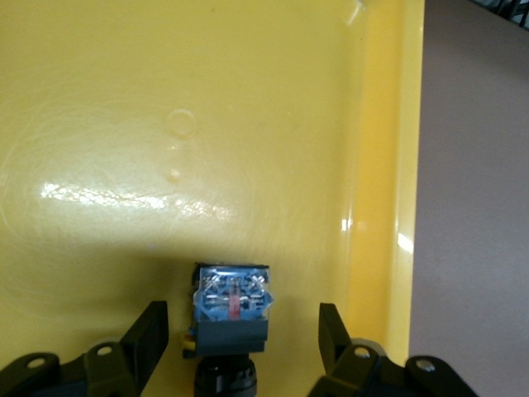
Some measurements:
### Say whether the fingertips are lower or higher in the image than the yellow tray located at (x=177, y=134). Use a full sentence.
In the image, the fingertips appear lower than the yellow tray located at (x=177, y=134).

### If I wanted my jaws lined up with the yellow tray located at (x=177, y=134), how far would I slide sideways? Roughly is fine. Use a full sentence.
To line the gripper up with the yellow tray located at (x=177, y=134), it needs to move 4 centimeters left.

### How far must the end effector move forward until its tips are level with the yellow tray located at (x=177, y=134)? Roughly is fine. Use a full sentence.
Depth-wise, along the approach, the yellow tray located at (x=177, y=134) lies in front of the fingers by 2 centimeters.

